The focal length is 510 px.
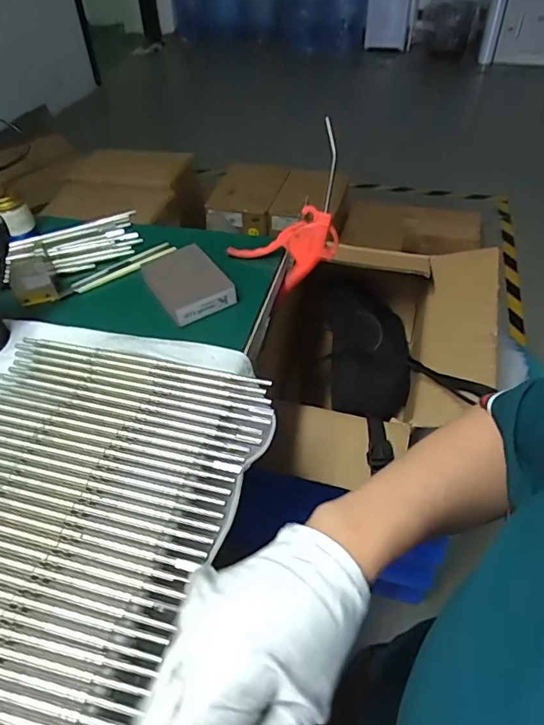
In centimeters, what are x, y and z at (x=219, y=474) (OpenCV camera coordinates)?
(-4.0, 8.7, 39.1)

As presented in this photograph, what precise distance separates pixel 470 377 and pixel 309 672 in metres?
0.471

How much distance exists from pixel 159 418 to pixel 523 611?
0.306 meters

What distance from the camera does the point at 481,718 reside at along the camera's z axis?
8.12 inches

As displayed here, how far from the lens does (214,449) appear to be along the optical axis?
0.409 m

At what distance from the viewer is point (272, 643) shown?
0.238 m

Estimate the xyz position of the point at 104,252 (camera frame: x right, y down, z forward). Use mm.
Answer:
(-209, -137, 632)

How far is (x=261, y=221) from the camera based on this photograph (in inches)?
54.51

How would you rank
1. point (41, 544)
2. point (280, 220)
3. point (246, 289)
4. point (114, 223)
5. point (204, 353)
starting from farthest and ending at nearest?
point (280, 220)
point (114, 223)
point (246, 289)
point (204, 353)
point (41, 544)

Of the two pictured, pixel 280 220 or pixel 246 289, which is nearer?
pixel 246 289

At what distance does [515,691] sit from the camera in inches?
7.95

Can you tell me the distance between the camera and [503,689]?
0.206 m

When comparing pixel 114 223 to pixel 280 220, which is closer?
pixel 114 223

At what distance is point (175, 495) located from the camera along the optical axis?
15.08 inches

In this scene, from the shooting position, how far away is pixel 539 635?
206 millimetres

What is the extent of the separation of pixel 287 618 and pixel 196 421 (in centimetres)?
21.1

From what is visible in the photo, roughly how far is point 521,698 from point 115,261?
57.4 cm

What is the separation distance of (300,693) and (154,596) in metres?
0.133

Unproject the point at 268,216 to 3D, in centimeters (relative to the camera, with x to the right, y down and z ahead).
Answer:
(-0.9, -39.4, 137.0)

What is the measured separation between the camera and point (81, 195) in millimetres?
1462

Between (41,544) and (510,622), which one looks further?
(41,544)

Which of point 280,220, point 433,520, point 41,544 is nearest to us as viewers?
point 433,520

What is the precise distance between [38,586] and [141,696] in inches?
4.15
